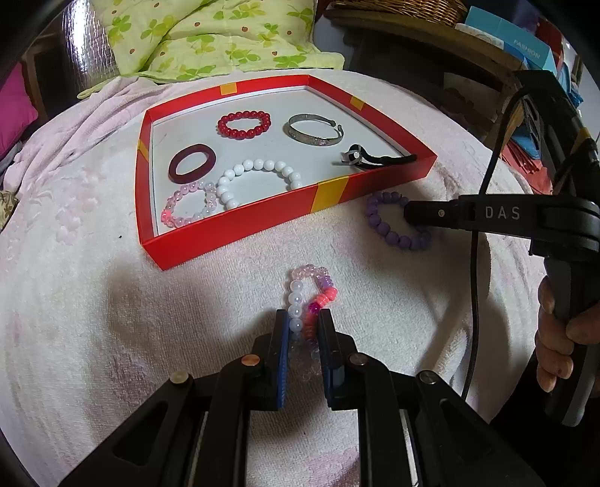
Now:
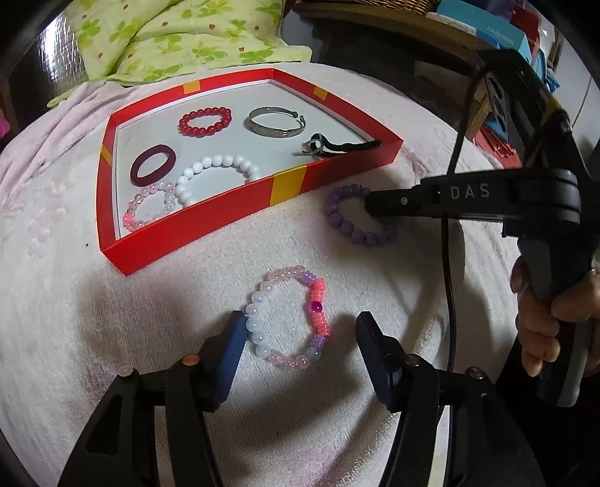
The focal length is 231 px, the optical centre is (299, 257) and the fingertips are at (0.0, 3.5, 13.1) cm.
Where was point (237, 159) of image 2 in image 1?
[279, 164]
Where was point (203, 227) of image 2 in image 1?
[245, 229]
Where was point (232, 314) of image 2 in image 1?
[277, 314]
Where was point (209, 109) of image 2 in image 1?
[247, 112]
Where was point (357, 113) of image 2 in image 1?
[393, 126]
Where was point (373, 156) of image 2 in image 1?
[409, 170]
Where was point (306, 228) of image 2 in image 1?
[344, 237]
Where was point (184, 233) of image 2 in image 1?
[226, 234]
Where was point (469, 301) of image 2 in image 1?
[491, 316]
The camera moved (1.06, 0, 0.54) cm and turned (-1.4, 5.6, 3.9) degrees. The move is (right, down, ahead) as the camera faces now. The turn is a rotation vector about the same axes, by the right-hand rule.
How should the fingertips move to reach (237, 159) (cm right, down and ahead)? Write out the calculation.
Match in image 1: (279, 164)
Lens distortion: too large to triangulate
Estimated depth: about 17.0 cm
Right of the camera: about -5.0 cm
Down from the camera: about -7.9 cm
Offset = (right, down, depth) - fingertips = (-5.0, -7.9, 17.0) - (0.0, 3.5, 13.1) = (-5.0, -11.4, 3.9) cm
Between the fingers? no
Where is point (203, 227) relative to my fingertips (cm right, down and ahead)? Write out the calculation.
Match in image 1: (245, 229)
Lens distortion: too large to triangulate
Estimated depth: about 13.4 cm
Right of the camera: about -6.0 cm
Down from the camera: about -1.8 cm
Offset = (right, down, depth) - fingertips = (-6.0, -1.8, 13.4) - (0.0, 3.5, 13.1) = (-6.0, -5.3, 0.3) cm
Between the fingers? no
